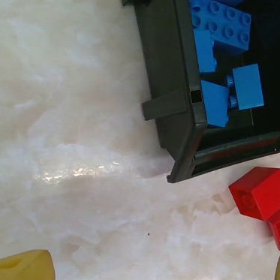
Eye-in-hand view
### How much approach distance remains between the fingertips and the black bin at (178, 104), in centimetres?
That'd be 10.7 cm.

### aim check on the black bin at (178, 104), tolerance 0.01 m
Nope.

